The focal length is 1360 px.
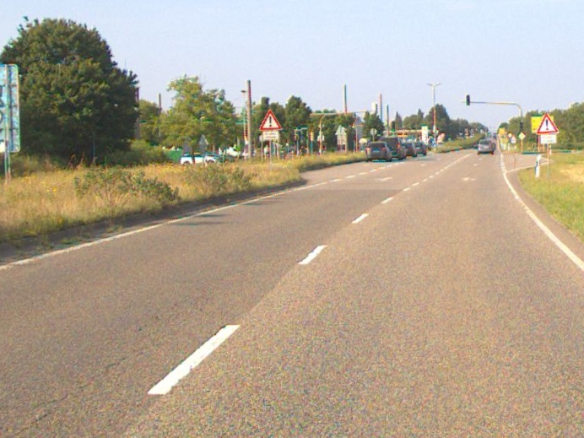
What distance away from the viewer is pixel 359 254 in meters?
18.3

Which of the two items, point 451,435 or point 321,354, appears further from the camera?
point 321,354

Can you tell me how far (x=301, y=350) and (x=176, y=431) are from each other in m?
2.78

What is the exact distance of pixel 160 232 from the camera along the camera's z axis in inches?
909

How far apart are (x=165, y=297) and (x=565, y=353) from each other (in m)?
4.80

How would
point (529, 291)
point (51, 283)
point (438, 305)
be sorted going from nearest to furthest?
point (438, 305) < point (529, 291) < point (51, 283)

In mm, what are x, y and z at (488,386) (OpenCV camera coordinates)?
(1228, 1009, 8541)

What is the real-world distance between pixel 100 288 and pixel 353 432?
7.41 m

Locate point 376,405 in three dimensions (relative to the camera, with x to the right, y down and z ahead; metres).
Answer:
(0.50, 1.04, 8.06)

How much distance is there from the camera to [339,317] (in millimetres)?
11935

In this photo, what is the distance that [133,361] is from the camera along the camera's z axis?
971cm

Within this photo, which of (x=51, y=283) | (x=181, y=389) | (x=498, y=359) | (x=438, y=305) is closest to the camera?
(x=181, y=389)

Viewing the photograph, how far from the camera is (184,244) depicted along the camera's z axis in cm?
2028

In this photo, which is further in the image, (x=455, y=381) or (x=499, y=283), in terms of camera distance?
(x=499, y=283)

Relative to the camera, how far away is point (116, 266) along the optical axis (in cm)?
1688

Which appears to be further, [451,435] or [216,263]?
[216,263]

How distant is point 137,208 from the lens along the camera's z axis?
27239mm

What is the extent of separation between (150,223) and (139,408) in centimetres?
1746

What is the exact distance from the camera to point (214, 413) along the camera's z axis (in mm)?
7719

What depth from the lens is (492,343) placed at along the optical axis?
10336 mm

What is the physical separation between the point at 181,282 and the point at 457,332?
4598 mm

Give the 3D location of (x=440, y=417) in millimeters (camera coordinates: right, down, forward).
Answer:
(832, 1059, 7652)

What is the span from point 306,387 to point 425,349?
1.73 m
